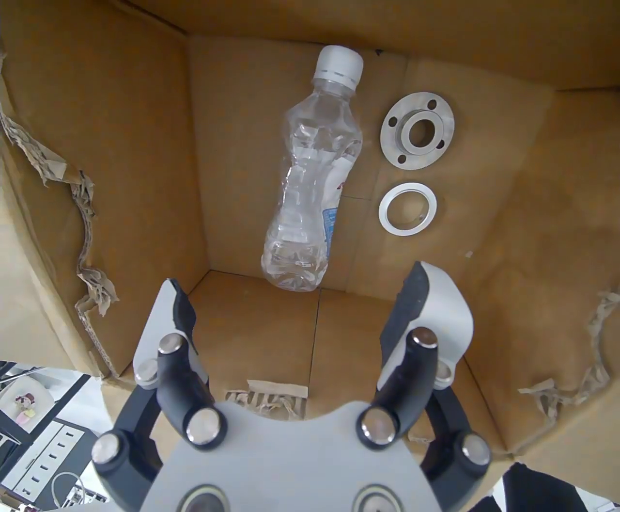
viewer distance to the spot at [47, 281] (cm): 11.6
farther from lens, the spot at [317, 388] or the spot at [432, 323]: spot at [317, 388]
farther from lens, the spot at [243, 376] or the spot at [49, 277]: spot at [243, 376]
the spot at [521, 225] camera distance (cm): 18.5
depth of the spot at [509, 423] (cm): 16.0
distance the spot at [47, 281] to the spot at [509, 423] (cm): 31.1
